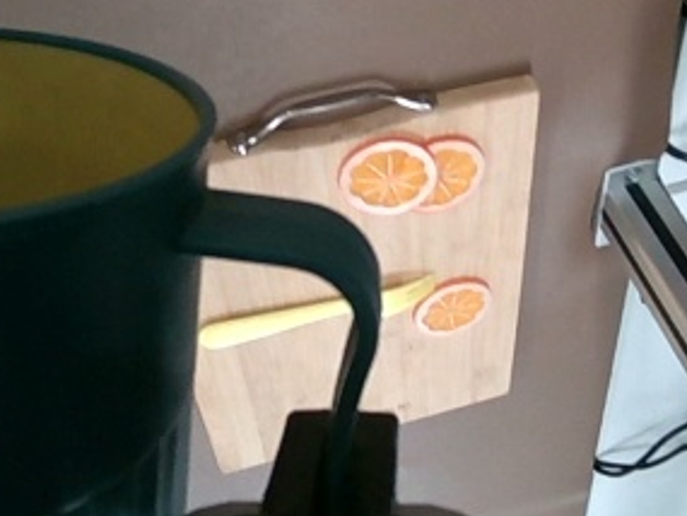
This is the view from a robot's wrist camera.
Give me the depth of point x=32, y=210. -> ~3.8 inches.
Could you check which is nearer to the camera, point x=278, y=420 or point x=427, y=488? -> Point x=278, y=420.
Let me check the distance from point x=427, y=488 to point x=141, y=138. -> ~31.9 inches.
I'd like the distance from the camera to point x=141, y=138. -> ~5.5 inches.
